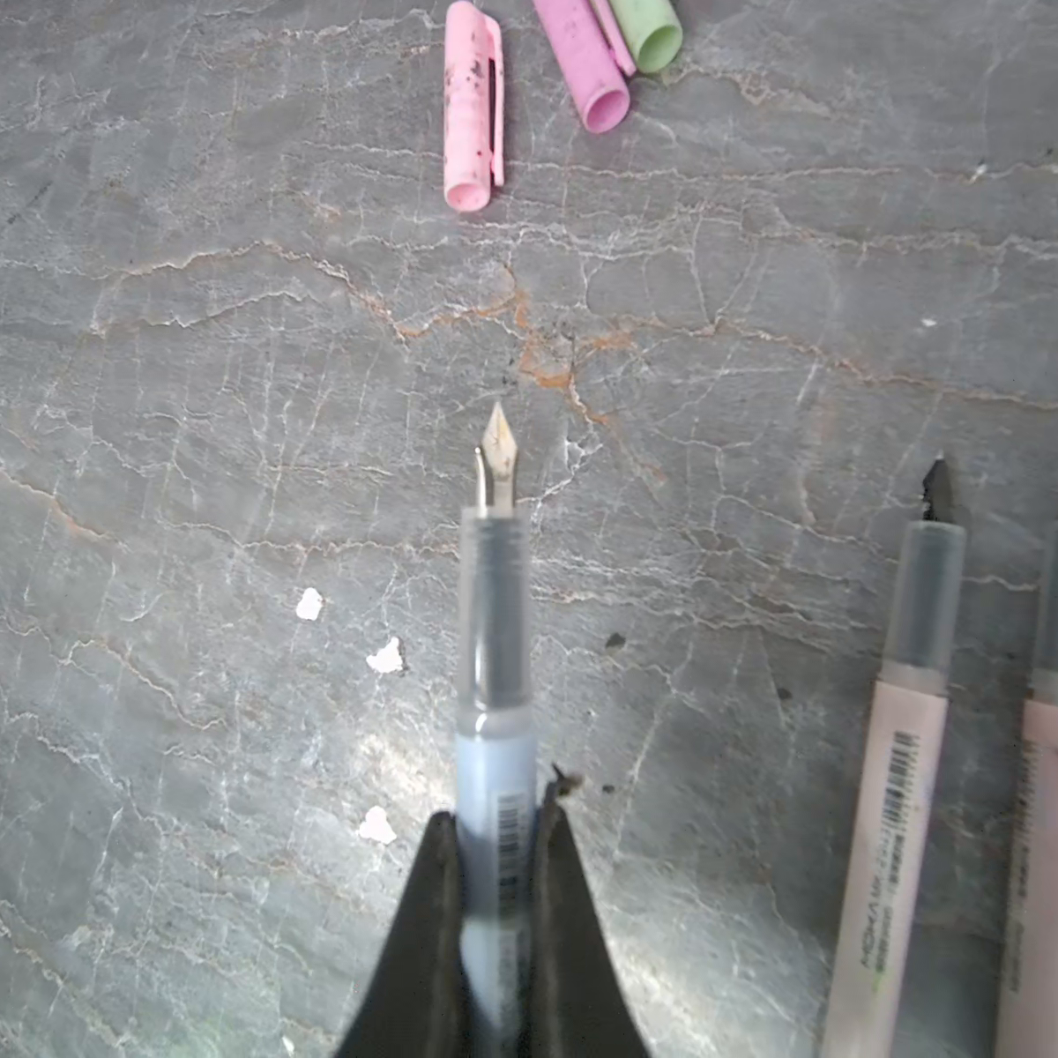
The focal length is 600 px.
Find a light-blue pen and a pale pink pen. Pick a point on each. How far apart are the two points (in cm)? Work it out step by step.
Light-blue pen: pixel (487, 791), depth ~ 8.4 cm
Pale pink pen: pixel (475, 100), depth ~ 17.2 cm
Gap across the image ~ 14.8 cm
Depth gap = 17.2 - 8.4 = 8.8 cm
Distance = sqrt(gap across the image**2 + depth gap**2) = sqrt(14.8**2 + 8.8**2) = 17.2 cm
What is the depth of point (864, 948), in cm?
12.1
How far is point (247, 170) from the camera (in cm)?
21.4
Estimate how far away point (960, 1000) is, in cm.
11.5
